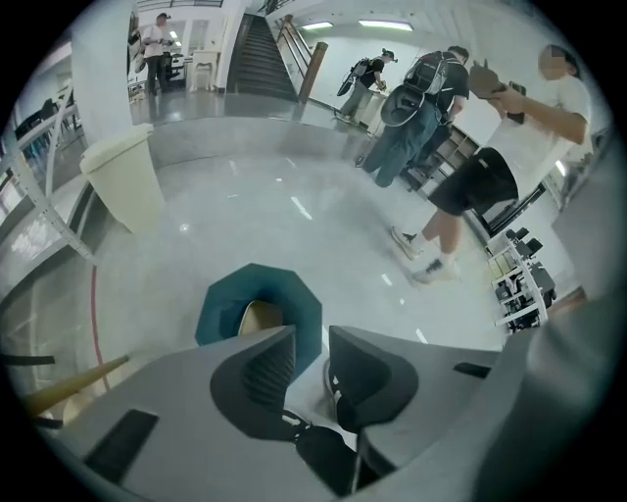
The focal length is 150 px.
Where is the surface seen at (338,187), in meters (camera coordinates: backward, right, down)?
(-1.197, 0.202, -0.533)

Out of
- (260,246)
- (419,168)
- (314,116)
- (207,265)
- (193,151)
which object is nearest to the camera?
(207,265)

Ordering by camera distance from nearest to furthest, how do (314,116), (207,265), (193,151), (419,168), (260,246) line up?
(207,265), (260,246), (193,151), (314,116), (419,168)

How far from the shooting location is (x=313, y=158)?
4.510 feet

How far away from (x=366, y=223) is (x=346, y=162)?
3.486 ft

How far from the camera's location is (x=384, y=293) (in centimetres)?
75.4

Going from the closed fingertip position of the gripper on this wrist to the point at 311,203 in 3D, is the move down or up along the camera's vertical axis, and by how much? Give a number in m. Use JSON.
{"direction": "up", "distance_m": 0.361}

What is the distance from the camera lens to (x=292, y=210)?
0.851 m

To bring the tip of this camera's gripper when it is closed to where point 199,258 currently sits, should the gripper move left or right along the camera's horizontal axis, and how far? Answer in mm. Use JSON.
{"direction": "left", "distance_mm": 480}

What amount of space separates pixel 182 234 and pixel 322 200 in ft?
2.808

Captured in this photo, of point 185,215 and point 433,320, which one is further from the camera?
point 433,320

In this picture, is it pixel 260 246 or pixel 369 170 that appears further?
pixel 369 170

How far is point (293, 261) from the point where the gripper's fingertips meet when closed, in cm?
56.7

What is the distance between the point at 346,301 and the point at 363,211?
77.2 centimetres

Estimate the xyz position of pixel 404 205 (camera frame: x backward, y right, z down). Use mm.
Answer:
(-1576, 1069, -536)

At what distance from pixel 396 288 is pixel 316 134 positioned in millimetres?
1477

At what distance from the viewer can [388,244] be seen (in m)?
1.014

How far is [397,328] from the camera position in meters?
0.657

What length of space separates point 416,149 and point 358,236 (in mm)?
1315

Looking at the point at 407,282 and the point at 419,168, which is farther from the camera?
the point at 419,168

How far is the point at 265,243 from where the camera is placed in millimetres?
664

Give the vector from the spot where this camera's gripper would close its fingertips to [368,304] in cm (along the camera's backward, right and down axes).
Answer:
(-57.1, 25.9, 21.5)

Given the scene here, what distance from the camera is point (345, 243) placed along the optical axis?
85.4cm

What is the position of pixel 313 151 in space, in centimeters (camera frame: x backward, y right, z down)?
(-136.0, -1.8, -101.9)

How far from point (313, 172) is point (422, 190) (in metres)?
2.143

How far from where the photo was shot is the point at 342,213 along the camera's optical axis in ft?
3.319

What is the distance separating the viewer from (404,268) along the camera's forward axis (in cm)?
94.0
